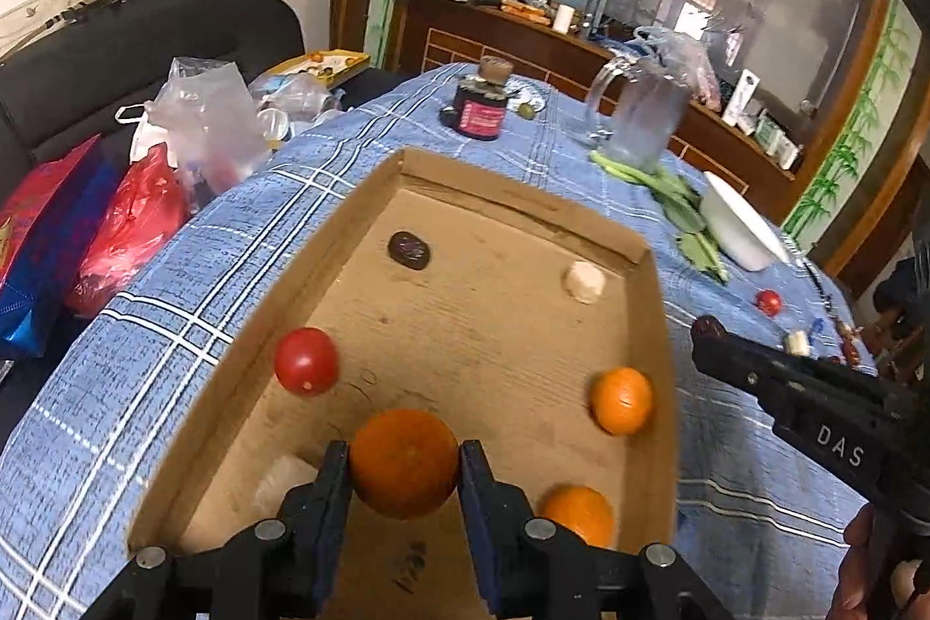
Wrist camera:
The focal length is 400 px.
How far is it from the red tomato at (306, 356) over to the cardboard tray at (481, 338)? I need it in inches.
4.0 inches.

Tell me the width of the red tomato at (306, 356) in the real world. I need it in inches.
1.1 inches.

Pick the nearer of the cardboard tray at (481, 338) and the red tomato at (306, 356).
The red tomato.

